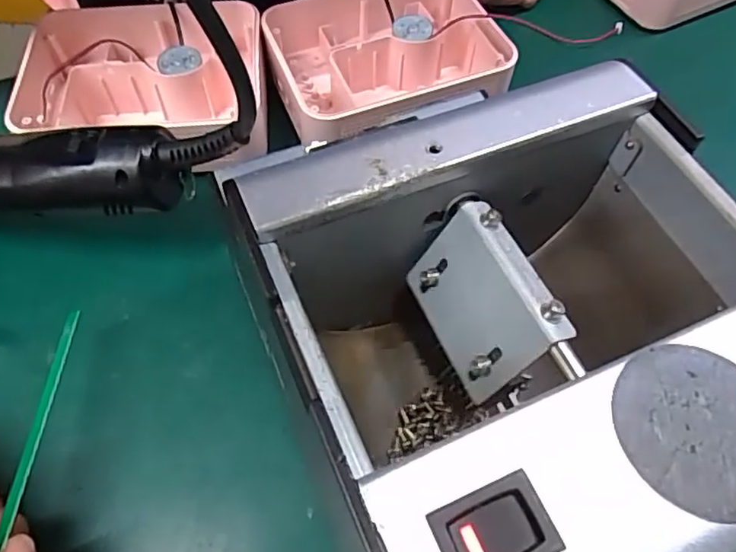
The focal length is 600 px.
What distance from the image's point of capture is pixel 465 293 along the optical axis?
171mm

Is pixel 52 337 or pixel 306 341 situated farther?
pixel 52 337

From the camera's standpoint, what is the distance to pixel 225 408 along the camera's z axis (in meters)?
0.271

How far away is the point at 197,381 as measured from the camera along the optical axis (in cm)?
27.6

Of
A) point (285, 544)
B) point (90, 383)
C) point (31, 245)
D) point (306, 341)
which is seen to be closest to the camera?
point (306, 341)

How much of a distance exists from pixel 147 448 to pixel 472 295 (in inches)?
6.73

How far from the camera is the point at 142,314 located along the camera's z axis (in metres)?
0.289

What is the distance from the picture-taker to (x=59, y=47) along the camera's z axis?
1.100ft

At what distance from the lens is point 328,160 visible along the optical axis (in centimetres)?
15.5

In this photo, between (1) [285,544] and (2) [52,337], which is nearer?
(1) [285,544]

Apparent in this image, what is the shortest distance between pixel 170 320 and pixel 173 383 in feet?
0.100

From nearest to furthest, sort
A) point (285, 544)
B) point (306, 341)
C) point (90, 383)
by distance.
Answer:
point (306, 341), point (285, 544), point (90, 383)

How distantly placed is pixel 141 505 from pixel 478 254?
18.1cm

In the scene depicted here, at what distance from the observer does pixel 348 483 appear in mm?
118

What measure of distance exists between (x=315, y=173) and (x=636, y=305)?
0.120 m

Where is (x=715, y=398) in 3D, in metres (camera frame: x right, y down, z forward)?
(0.071, 0.025, 0.126)

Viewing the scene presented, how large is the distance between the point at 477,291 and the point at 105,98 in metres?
0.264

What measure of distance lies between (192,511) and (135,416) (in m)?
0.049

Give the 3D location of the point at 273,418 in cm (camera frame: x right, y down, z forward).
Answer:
(-4.2, 6.2, 26.9)

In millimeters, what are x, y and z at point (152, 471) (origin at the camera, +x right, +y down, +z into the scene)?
(-91, 82, 259)

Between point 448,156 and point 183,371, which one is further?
point 183,371

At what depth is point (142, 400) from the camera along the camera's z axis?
27.2 centimetres

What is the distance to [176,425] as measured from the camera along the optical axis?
0.268 meters
